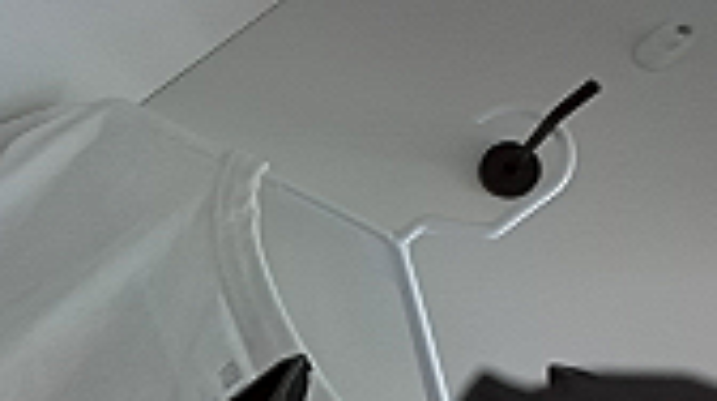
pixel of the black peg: (505,168)
